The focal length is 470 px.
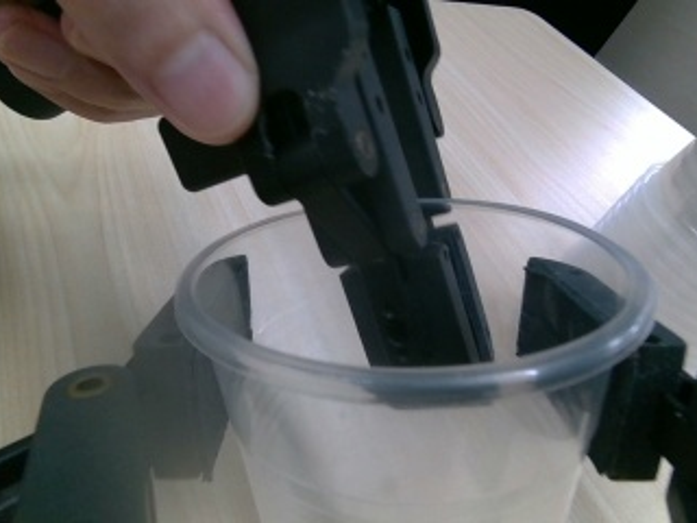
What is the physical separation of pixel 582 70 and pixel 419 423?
1.753 ft

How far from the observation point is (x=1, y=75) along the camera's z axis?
0.395 feet

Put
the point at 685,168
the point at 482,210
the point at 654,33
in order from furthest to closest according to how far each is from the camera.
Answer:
the point at 654,33, the point at 685,168, the point at 482,210

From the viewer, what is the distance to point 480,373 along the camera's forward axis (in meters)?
0.061

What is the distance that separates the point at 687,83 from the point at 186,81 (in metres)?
1.778

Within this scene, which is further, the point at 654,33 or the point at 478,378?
the point at 654,33

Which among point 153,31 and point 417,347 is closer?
point 153,31

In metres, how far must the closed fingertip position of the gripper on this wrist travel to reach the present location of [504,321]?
0.036

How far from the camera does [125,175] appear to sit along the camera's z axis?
0.230 meters

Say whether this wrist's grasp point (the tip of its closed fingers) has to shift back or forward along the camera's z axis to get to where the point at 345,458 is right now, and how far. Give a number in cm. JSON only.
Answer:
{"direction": "back", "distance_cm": 4.4}

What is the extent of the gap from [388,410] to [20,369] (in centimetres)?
15.5

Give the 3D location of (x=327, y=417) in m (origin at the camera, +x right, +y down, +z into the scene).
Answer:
(-0.003, 0.021, 0.065)

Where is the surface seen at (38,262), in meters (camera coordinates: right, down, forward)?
(-0.125, 0.000, 0.188)

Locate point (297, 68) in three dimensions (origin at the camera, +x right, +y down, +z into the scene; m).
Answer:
(-0.008, -0.030, 0.074)

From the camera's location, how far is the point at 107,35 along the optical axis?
0.219 feet

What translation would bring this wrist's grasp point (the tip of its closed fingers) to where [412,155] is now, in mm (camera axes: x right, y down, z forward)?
(8, -35, 5)

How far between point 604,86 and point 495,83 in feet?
0.490

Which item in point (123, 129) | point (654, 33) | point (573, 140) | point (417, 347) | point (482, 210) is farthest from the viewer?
point (654, 33)

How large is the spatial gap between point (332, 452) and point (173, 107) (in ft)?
0.184

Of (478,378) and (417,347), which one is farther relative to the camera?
(417,347)

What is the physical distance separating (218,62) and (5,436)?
0.145 meters

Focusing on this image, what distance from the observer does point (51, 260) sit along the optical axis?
0.190 m

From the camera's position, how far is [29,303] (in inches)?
6.93

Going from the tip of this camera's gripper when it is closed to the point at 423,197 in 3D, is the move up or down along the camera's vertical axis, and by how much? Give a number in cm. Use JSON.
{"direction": "up", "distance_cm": 2.5}

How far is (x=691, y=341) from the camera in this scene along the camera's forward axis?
157mm

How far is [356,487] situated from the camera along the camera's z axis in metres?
0.070

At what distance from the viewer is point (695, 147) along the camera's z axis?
15.4 centimetres
